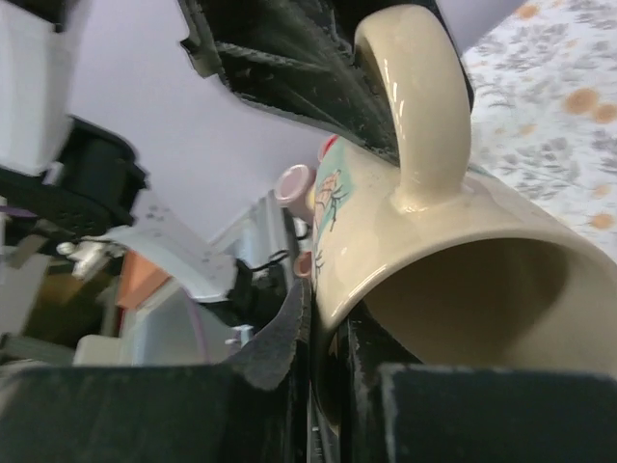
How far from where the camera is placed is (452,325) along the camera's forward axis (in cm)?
16.3

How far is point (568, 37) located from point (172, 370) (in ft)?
2.291

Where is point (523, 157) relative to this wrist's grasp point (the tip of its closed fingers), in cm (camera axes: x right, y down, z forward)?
(26.8, -11.4, 37.0)

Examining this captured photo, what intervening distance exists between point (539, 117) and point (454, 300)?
1.552ft

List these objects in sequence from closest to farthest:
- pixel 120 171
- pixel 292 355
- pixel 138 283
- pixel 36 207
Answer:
pixel 292 355 → pixel 36 207 → pixel 120 171 → pixel 138 283

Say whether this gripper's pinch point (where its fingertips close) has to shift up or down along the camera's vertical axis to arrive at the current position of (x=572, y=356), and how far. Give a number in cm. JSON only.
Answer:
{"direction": "down", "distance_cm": 2.1}

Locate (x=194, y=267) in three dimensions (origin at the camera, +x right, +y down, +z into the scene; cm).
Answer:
(-14.5, 4.6, 54.0)

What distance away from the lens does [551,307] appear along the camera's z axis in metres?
0.139

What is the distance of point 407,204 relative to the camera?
0.359 ft

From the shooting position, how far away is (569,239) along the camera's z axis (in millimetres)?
96

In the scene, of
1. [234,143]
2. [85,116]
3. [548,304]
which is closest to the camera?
[548,304]

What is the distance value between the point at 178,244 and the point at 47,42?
10.95 inches

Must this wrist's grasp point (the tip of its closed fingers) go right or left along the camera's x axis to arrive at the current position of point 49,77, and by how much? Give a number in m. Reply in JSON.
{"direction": "left", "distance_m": 0.186}

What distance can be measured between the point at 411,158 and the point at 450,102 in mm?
15

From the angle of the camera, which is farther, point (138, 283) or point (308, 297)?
point (138, 283)

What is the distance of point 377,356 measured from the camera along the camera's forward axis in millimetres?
80

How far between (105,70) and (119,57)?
0.109ft

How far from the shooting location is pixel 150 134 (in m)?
0.775

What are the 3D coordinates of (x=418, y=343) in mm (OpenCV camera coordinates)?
(43, 44, 160)

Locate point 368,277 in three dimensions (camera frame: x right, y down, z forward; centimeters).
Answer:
(1.4, 1.1, 9.7)

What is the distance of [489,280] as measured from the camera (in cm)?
15.9

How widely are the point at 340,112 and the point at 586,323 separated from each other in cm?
10.4

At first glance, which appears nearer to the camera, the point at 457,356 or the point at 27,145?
the point at 457,356

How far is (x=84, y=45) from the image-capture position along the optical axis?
0.653 metres

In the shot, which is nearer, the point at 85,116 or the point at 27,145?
the point at 27,145

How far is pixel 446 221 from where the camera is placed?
0.325ft

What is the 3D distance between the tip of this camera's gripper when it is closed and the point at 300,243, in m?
0.612
